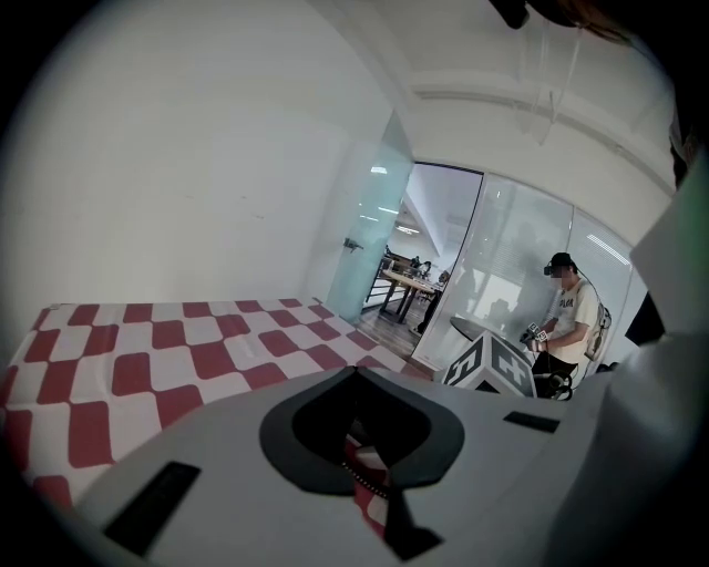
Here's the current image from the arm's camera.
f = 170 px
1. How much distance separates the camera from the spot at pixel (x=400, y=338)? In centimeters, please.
235.7cm
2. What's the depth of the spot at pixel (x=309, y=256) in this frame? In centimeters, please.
125.5cm
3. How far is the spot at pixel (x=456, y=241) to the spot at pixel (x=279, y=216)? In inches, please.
88.2in
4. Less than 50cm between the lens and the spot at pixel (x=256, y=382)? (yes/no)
Yes
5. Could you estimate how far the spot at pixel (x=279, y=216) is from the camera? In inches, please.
37.1in
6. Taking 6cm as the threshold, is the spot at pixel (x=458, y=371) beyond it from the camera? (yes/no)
Yes
